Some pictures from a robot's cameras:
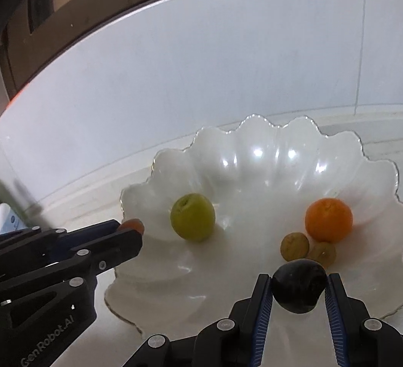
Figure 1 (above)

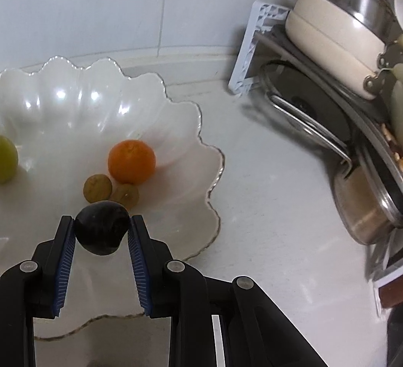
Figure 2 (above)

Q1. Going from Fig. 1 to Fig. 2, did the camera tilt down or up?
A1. down

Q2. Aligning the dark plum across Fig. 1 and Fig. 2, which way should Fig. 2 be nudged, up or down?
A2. down

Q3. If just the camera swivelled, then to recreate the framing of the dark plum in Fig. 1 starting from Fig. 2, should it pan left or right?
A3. left

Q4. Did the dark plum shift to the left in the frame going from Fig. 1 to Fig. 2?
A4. yes

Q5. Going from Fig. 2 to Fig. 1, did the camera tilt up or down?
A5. up

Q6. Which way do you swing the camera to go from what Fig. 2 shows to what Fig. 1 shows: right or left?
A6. left

